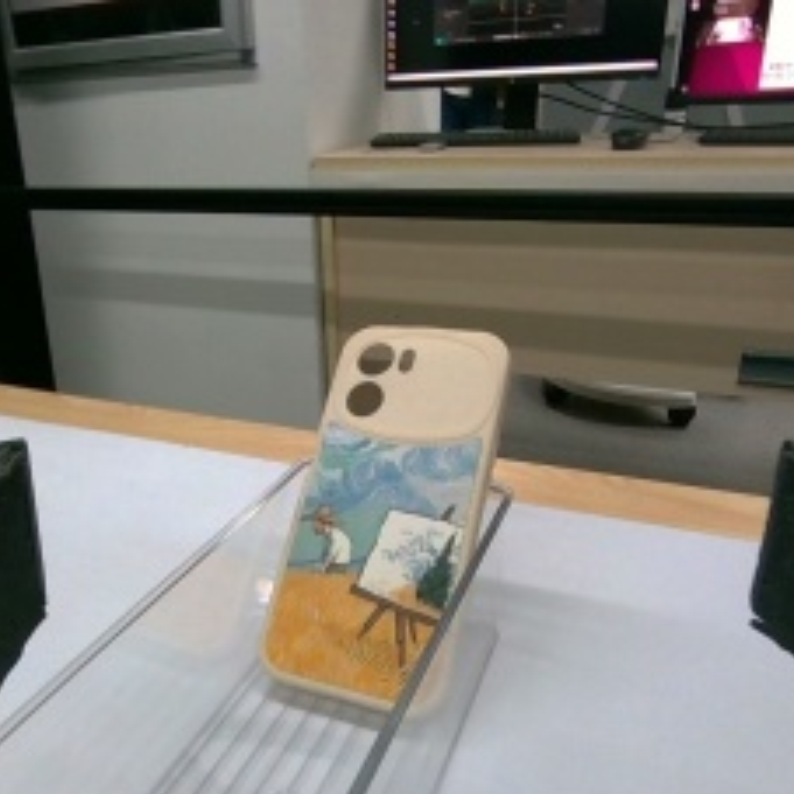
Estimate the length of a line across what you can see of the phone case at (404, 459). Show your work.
Actual size ≈ 16.5 cm
Edges: (338, 693), (442, 330)
Size in pixels = √((442 - 338)² + (693 - 330)²) = 378 px
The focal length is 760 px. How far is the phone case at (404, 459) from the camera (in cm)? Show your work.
Depth = focal length · actual size / size in pixels = 760 · 16.5 / 378 = 33.2 cm
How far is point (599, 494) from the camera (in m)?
0.490
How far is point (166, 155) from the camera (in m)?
1.611
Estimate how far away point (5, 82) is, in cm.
146.4
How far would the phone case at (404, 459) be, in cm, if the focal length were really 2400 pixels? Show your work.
Depth = focal length · actual size / size in pixels = 2400 · 16.5 / 378 = 104.8 cm
